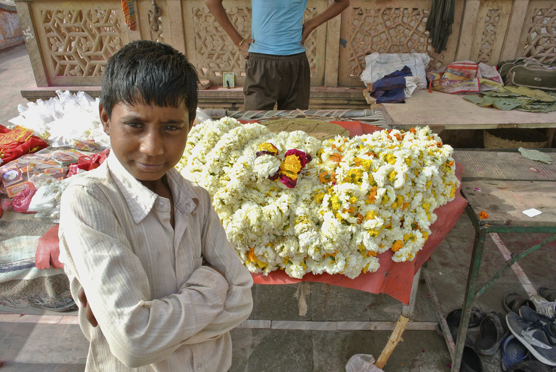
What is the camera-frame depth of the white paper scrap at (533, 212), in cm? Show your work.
Edges: (522, 211), (541, 212)
True size parallel to the image plane ~ 11.6 cm
Apparent size = sqrt((541 - 522)**2 + (212 - 211)**2) = 19 px
Focal length ~ 360 px
Depth = focal length * true size / apparent size = 360 * 11.6 / 19 = 219.8 cm
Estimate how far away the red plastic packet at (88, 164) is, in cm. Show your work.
Edges: (66, 176), (109, 150)
True size parallel to the image plane ~ 37.6 cm
Apparent size = sqrt((109 - 66)**2 + (176 - 150)**2) = 50 px
Depth = focal length * true size / apparent size = 360 * 37.6 / 50 = 270.7 cm
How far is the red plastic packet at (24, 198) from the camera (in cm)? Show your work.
Edges: (30, 187), (20, 212)
True size parallel to the image plane ~ 18.1 cm
Apparent size = sqrt((30 - 20)**2 + (212 - 187)**2) = 27 px
Depth = focal length * true size / apparent size = 360 * 18.1 / 27 = 241.3 cm
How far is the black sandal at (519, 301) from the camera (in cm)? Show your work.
Edges: (502, 300), (535, 308)
True size parallel to the image plane ~ 27.1 cm
Apparent size = sqrt((535 - 502)**2 + (308 - 300)**2) = 34 px
Depth = focal length * true size / apparent size = 360 * 27.1 / 34 = 286.9 cm
